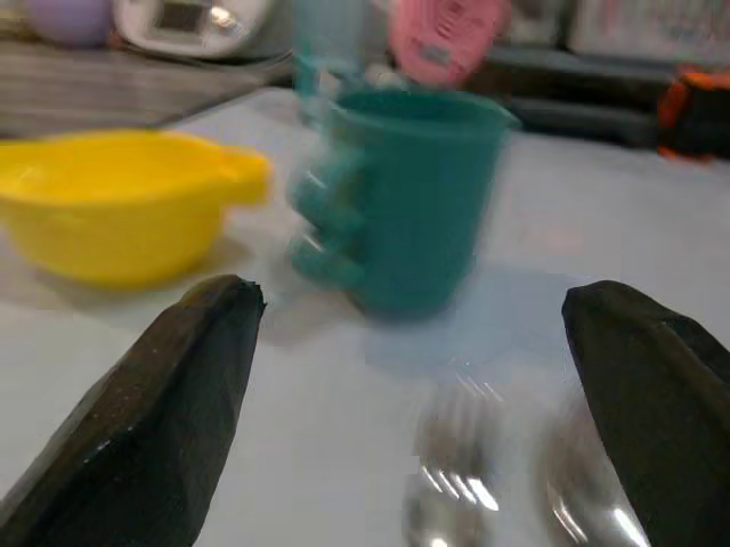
<question>what's the real distance the spot at [340, 113] to the blurred fork @ [451, 462]</question>
<answer>I get 0.130 m.</answer>
<question>what's the real distance the mug @ [415, 198] to the spot at [345, 439]</question>
<answer>I get 0.090 m.</answer>
<question>what's the real distance the spot at [481, 45] to the spot at [704, 103]</question>
<answer>I get 0.246 m.</answer>
<question>what's the real distance the spot at [338, 206] to the spot at [335, 301]</question>
<answer>I get 0.068 m.</answer>
<question>Given 0.09 m, is the mug @ [415, 198] nearer the camera than that? Yes or no?</question>
<answer>no</answer>
<question>Is the spot at [340, 113] or is the spot at [107, 380] the farther one from the camera?</question>
<answer>The more distant is the spot at [340, 113].</answer>
<question>Would the blurred fork @ [451, 462] be more than 0.24 m from the camera in this shot? Yes or no?</question>
<answer>no</answer>
<question>What depth would a depth sensor at the camera report for the spot at [338, 206]?</question>
<answer>About 0.172 m from the camera.</answer>
